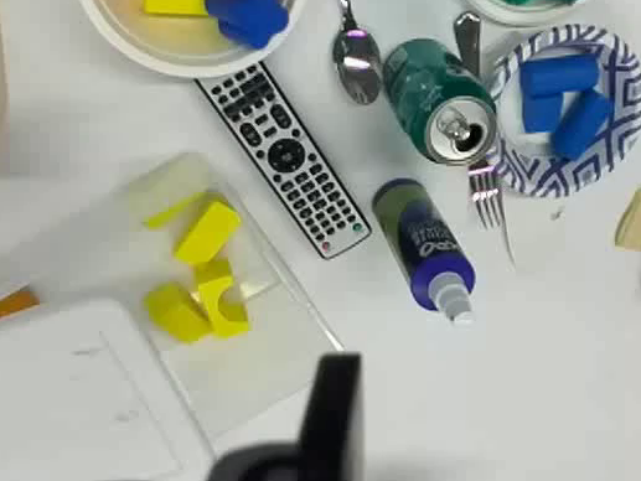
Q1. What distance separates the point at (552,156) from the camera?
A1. 790 mm

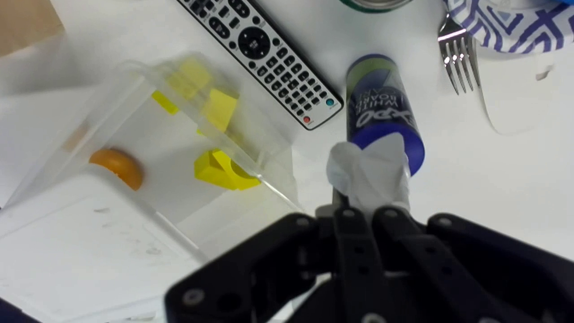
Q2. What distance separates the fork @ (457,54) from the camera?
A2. 293 mm

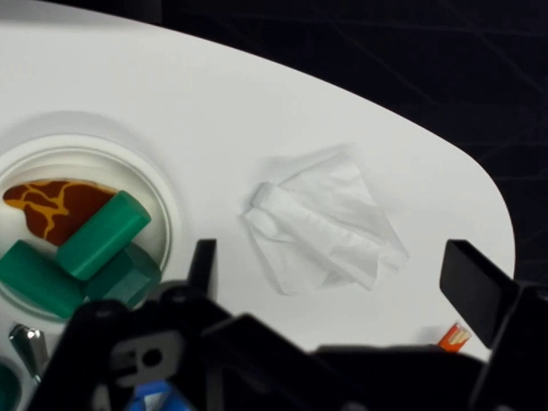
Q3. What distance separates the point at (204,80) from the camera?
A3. 302 mm

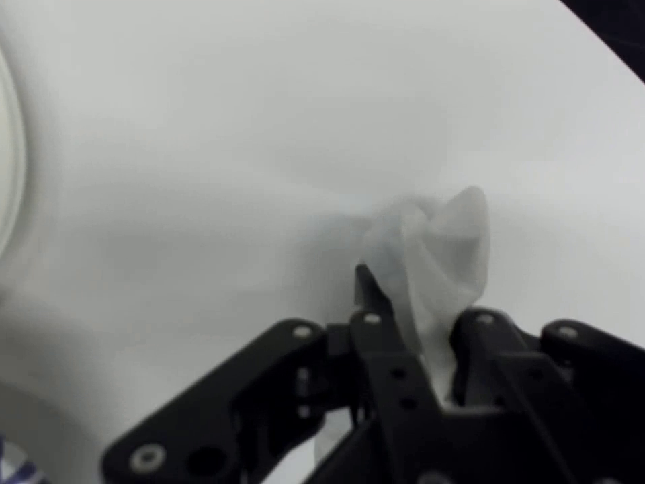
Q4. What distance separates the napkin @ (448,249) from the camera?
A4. 152 mm

